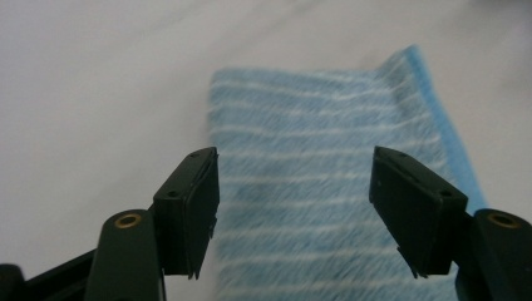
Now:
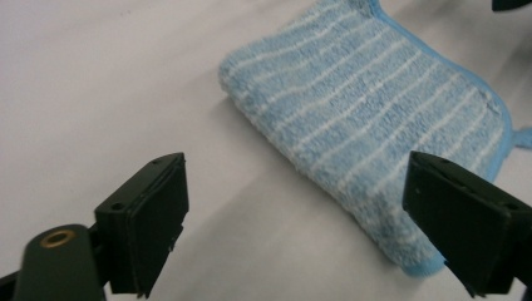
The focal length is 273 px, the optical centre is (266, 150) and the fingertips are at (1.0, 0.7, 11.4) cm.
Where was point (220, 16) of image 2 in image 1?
[253, 28]
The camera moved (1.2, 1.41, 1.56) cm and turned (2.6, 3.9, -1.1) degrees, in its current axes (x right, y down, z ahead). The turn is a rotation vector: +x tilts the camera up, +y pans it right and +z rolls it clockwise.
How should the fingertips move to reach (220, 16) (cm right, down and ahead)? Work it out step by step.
In image 1: (253, 28)
Lens distortion: small
Without the rotation = (253, 28) rotated by (-2.6, -3.9, 1.1) degrees = (237, 42)
Parallax in y = 42 - 16 = 26 px
Pixels from centre = 42 - 150 = -108 px
Depth = (focal length * move down - pixels from centre * move ahead) / parallax = (273 * 1.41 - (-108) * 1.56) / 26 = (384.93 - (-168.48)) / 26 = 553.41 / 26 = 21.3 cm
Right of the camera = (x - centre x) * depth / focal length = (220 - 266) * 21.3 / 273 = -3.6 cm
Down from the camera = (y - centre y) * depth / focal length = (16 - 150) * 21.3 / 273 = -10.5 cm
Offset = (right, down, depth) - fingertips = (-3.6, -10.5, 21.3) - (1.0, 0.7, 11.4) = (-4.6, -11.2, 9.9) cm
Between the fingers? no
